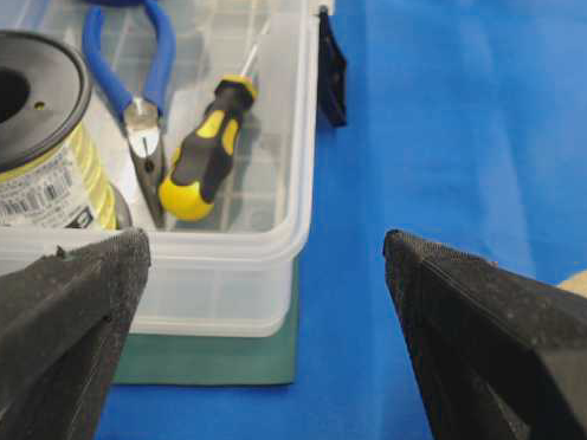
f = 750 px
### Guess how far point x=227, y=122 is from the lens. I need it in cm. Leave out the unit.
37.5

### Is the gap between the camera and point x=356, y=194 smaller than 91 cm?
Yes

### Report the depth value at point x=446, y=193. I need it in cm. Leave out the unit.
37.7

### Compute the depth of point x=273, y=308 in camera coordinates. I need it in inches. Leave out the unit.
11.9

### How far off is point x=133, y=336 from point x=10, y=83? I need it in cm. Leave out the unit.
11.7

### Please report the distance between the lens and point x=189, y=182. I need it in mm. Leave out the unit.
339

